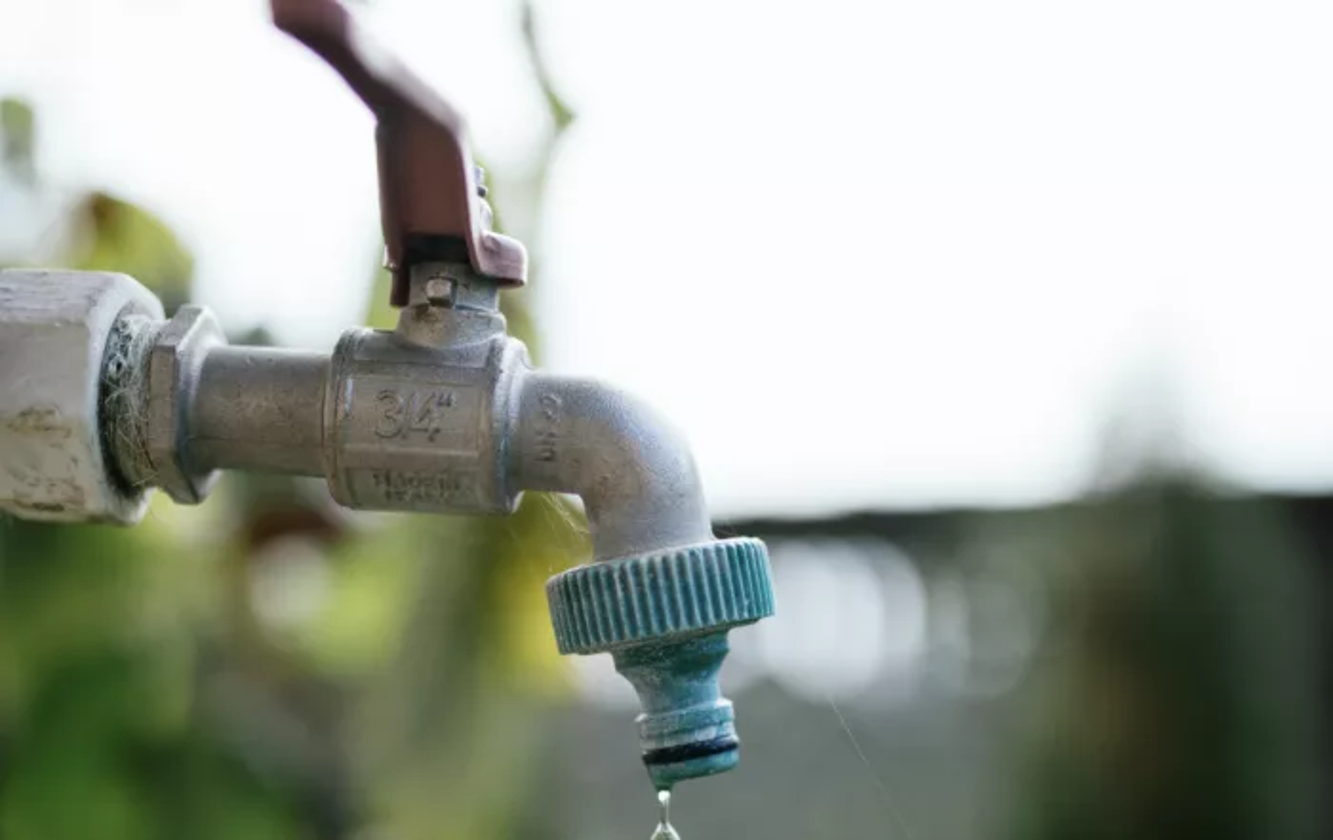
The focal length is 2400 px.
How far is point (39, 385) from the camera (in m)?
0.413
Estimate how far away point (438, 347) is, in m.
0.432
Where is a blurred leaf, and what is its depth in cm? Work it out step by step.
Location: (132, 246)
Endpoints: (75, 210), (189, 284)
Span in pixels = √((189 − 75)² + (284 − 210)²) = 136 px
True span ≈ 4.1 cm
Distance from the camera = focal length × true span / span in pixels = 2400 × 4.1 / 136 = 72.4 cm
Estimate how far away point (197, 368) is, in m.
0.430
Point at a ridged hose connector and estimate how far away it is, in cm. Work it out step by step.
Location: (669, 642)
Endpoints: (654, 553), (696, 776)
Span in pixels = √((696 − 654)² + (776 − 553)²) = 227 px
True span ≈ 3.9 cm
Distance from the camera = focal length × true span / span in pixels = 2400 × 3.9 / 227 = 41.2 cm
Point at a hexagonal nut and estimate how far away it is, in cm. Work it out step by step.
Location: (176, 400)
Endpoints: (172, 498), (183, 307)
Span in pixels = √((183 − 172)² + (498 − 307)²) = 191 px
True span ≈ 3.4 cm
Distance from the camera = focal length × true span / span in pixels = 2400 × 3.4 / 191 = 42.7 cm
